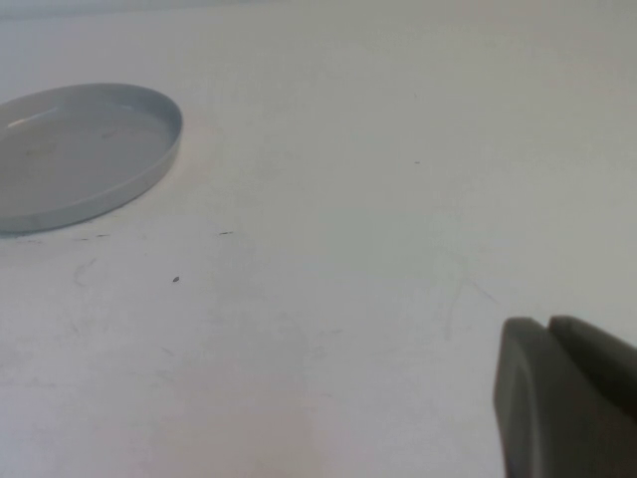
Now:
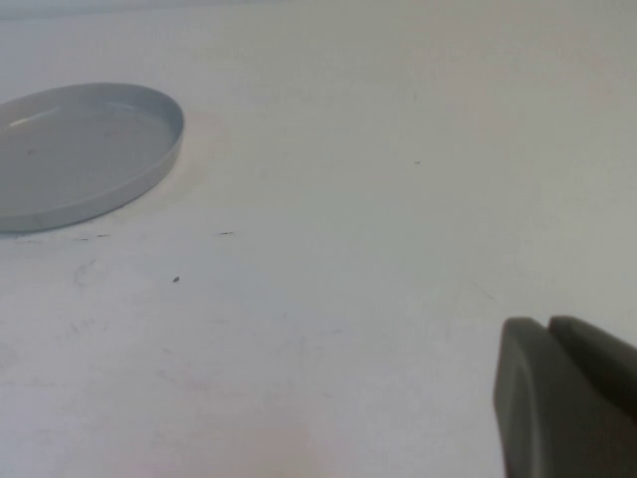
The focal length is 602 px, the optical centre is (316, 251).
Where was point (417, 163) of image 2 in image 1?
[416, 164]
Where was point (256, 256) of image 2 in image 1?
[255, 256]
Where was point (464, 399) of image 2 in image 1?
[463, 398]
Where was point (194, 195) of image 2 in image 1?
[193, 196]
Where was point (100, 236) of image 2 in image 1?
[99, 236]
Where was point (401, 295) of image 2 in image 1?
[400, 295]
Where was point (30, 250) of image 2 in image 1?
[29, 250]
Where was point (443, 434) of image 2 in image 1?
[443, 433]
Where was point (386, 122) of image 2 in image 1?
[385, 123]
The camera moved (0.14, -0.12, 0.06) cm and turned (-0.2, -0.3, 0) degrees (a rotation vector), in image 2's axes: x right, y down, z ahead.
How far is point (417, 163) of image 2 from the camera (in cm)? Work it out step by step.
Same point in image 1: (416, 164)
Lens distortion: small
With the camera's turn undone = (416, 164) rotated by (0.2, 0.3, 0) degrees = (419, 162)
Parallax in x = 419 − 417 = 2 px, too small to triangulate
Depth by eye ≈ 43.4 cm
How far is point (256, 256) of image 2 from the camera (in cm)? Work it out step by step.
Same point in image 1: (255, 256)
Lens distortion: small
With the camera's turn undone = (255, 256) rotated by (0.2, 0.3, 0) degrees = (258, 254)
Parallax in x = 258 − 256 = 2 px, too small to triangulate
Depth by eye ≈ 36.6 cm
